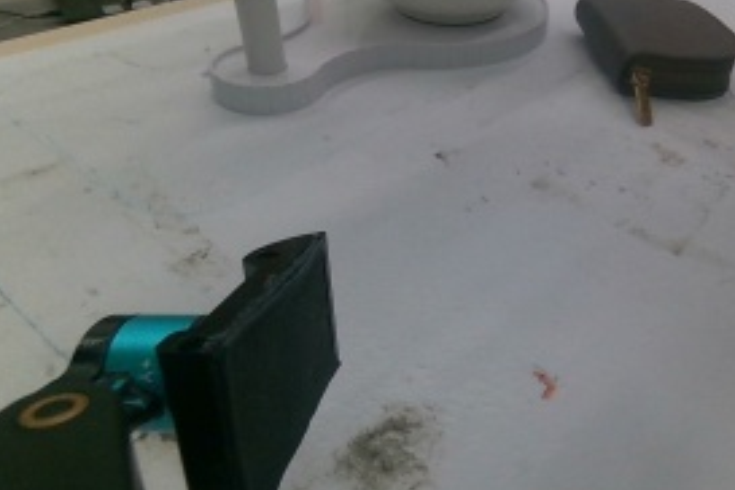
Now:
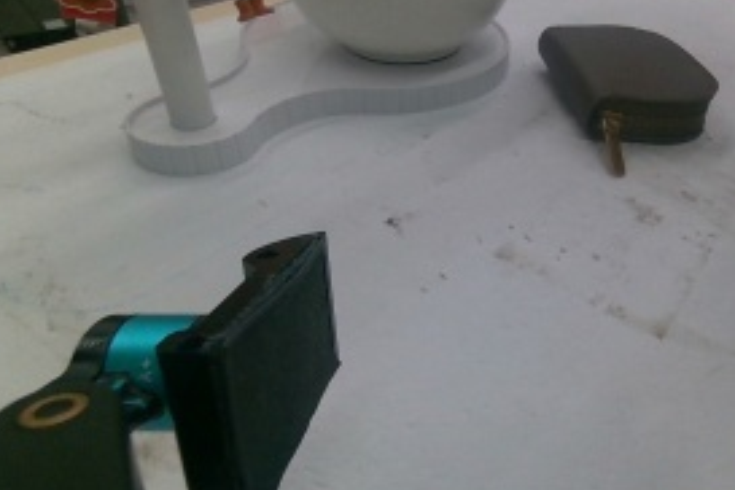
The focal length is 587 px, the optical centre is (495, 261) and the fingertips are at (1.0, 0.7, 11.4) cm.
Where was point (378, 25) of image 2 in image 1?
out of view
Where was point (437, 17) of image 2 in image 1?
out of view
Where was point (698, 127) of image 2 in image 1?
[723, 86]
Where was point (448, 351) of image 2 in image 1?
[489, 257]
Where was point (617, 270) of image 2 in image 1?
[641, 200]
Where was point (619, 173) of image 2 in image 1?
[647, 123]
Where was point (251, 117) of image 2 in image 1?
[316, 66]
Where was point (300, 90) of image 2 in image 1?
[357, 45]
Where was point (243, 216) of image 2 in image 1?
[311, 148]
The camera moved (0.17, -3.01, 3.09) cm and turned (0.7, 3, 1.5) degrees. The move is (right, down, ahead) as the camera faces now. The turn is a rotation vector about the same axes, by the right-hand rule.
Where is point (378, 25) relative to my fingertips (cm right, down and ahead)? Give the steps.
In image 1: out of view, so can't triangulate
Depth ≈ 31.1 cm
Right of the camera = (x - centre x) * depth / focal length = (378 - 495) * 31.1 / 587 = -6.2 cm
Down from the camera = (y - centre y) * depth / focal length = (25 - 261) * 31.1 / 587 = -12.5 cm
Offset = (right, down, depth) - fingertips = (-6.2, -12.5, 31.1) - (1.0, 0.7, 11.4) = (-7.2, -13.2, 19.7) cm
Between the fingers? no
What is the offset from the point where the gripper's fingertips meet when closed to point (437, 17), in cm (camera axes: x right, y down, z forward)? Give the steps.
In image 1: out of view, so can't triangulate
Depth ≈ 31.1 cm
Right of the camera = (x - centre x) * depth / focal length = (437 - 495) * 31.1 / 587 = -3.1 cm
Down from the camera = (y - centre y) * depth / focal length = (17 - 261) * 31.1 / 587 = -12.9 cm
Offset = (right, down, depth) - fingertips = (-3.1, -12.9, 31.1) - (1.0, 0.7, 11.4) = (-4.1, -13.6, 19.7) cm
Between the fingers? no
